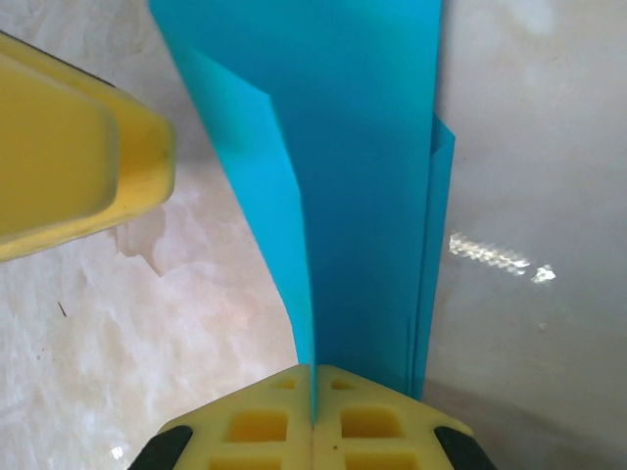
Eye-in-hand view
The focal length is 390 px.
[request] For this image, determine the depth of the paper at (362, 196). Use mm.
[reply] Roughly 90 mm
[request] How far is the point at (568, 201) located from the paper at (362, 196)? Use mm.
[reply] Roughly 41 mm
[request] Quick one: depth of the point at (391, 134)? Use mm.
[reply] Roughly 87 mm
